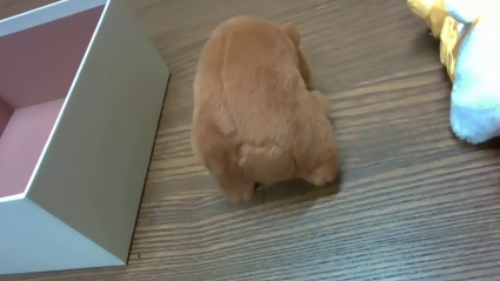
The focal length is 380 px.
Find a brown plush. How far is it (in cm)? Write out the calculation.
Position in the image: (265, 142)
Edge pixels: (238, 16), (272, 182)
Span in the image = √((272 − 238)² + (182 − 16)²) = 169 px
Actual span ≈ 9.9 cm
Distance = focal length × actual span ÷ span in the image = 380 × 9.9 ÷ 169 = 22.3 cm
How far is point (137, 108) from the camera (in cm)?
29.0
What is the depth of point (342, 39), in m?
0.32
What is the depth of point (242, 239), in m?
0.24
